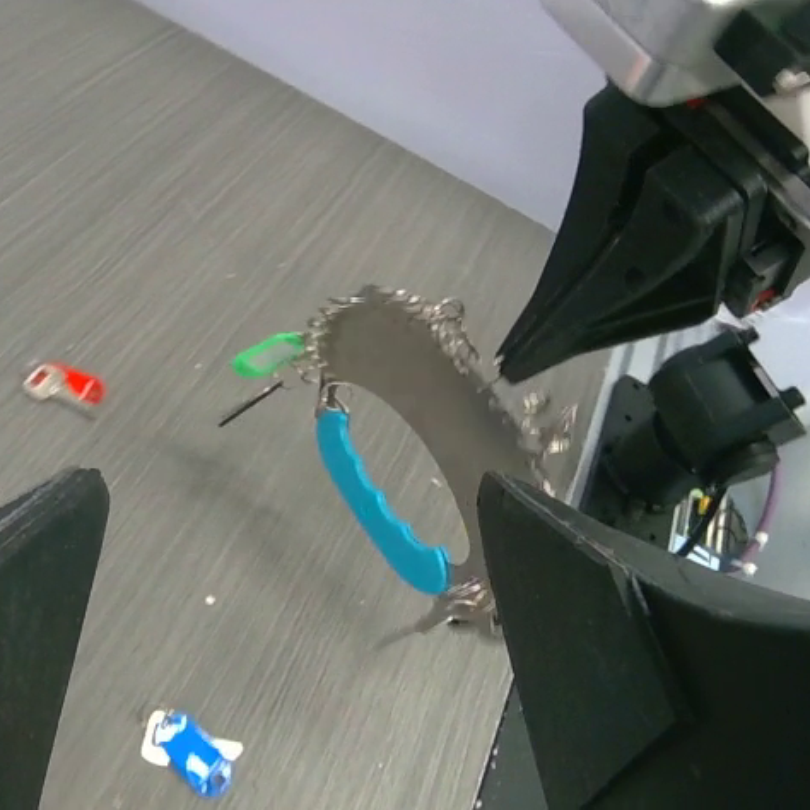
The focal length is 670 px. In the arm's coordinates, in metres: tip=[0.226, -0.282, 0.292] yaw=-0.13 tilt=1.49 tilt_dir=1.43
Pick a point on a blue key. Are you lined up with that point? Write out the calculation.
Blue key: pixel (192, 751)
Going straight down, the gripper lands at: (185, 712)
Error right in the image ≈ 0.005 m
Error up in the image ≈ -0.020 m
Image right, in the arm's axes = (cos(yaw), sin(yaw)) = (cos(-0.13), sin(-0.13)) = (0.992, -0.130)
Image up, in the arm's axes = (-sin(yaw), cos(yaw)) = (0.130, 0.992)
Move = error right · image right + error up · image up = 0.005 · (0.992, -0.130) + (-0.020) · (0.130, 0.992) = (0.002, -0.020) m
Goal = tip + move = (0.226, -0.282) + (0.002, -0.020) = (0.228, -0.302) m
Distance to move = √(0.002² + (-0.020)²) = 0.02010 m
Lined up (within 0.02 m)? 0.02010 ≥ 0.02, so no
